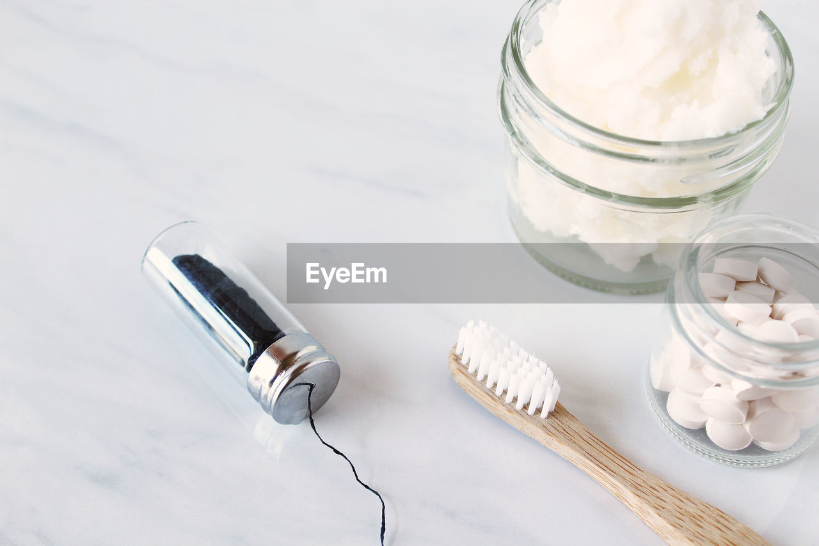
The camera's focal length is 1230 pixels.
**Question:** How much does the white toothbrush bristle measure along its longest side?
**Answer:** 3.0 cm.

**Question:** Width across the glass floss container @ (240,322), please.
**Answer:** 2.1 cm.

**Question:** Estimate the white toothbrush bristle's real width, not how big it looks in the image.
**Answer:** 1.3 cm.

